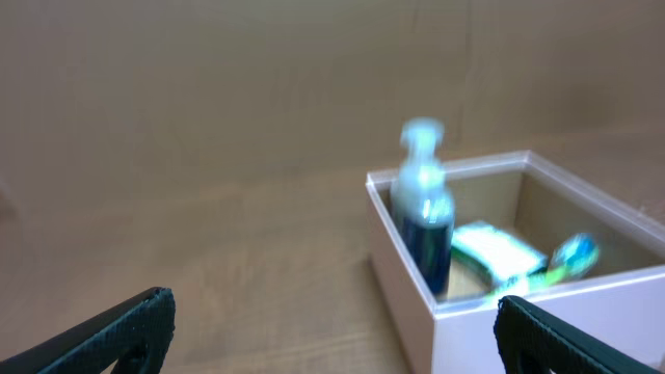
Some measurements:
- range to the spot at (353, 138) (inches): 24.6
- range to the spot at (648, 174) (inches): 19.9
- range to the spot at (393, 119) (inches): 24.5
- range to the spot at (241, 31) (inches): 20.2
